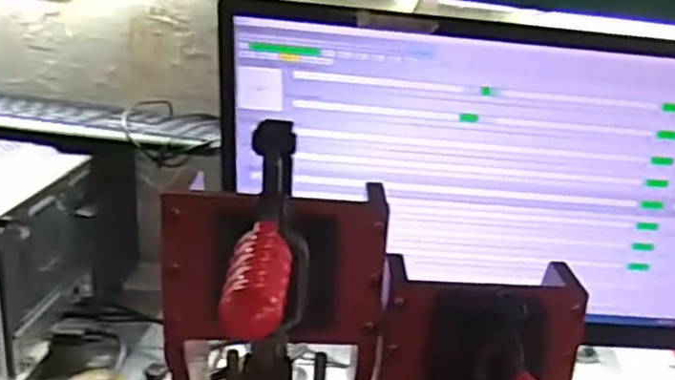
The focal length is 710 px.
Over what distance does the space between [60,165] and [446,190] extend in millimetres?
371

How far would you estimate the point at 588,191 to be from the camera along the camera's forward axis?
2.077 feet

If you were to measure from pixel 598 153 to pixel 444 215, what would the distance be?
154mm

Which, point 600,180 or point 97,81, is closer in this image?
point 600,180

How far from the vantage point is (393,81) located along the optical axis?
615 mm

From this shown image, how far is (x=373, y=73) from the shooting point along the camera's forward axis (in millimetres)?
614

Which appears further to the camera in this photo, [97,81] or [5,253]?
[97,81]

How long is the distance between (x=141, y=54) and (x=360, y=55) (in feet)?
1.292

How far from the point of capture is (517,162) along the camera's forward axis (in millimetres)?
637

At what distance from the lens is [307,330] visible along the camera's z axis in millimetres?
364

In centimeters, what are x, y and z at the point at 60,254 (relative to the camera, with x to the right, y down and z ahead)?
(-25.8, 6.4, 73.3)

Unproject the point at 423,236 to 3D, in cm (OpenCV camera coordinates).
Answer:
(8.5, 4.5, 67.0)

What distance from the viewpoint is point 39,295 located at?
2.279 feet

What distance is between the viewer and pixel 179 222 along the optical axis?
0.348 meters

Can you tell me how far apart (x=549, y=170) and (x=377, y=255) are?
1.099 feet

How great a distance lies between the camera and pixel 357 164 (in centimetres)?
65.3

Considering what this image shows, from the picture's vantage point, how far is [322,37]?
23.87 inches

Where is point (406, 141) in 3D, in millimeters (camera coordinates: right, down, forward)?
(65, -42, 636)

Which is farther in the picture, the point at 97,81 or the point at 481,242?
the point at 97,81

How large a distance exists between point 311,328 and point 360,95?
30.3 centimetres

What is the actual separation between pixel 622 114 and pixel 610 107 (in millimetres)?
13
